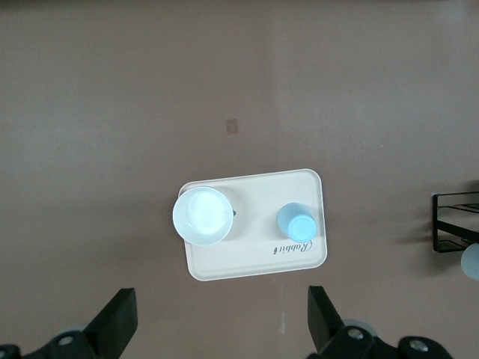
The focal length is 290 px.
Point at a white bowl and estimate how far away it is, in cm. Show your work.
Position in the image: (202, 215)
Edge pixels: (173, 216), (233, 216)
Span in pixels = 233 - 173 = 60 px
True span ≈ 11.9 cm
Distance from the camera = focal length · true span / span in pixels = 290 · 11.9 / 60 = 57.5 cm
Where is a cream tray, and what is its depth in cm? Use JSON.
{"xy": [247, 266], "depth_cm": 64.0}
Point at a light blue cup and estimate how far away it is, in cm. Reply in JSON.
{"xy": [296, 223], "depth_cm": 54.4}
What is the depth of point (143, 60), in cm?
59.5
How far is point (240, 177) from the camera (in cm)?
62.1
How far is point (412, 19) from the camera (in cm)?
59.8
